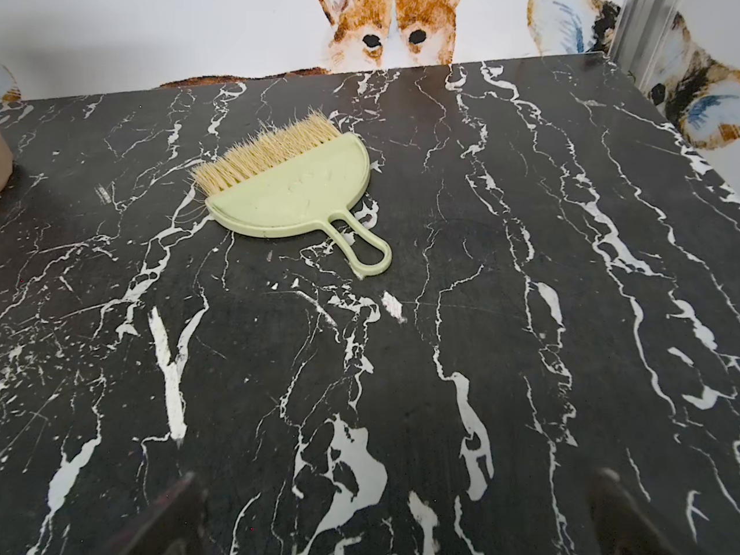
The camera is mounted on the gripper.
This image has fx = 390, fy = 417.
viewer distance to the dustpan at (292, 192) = 273 mm
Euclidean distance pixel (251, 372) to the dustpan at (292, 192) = 121 mm
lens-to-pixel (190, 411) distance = 194 mm
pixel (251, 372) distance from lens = 203 mm
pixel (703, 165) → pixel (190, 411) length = 357 mm
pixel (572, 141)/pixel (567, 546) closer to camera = Pixel (567, 546)
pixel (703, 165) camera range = 260 mm
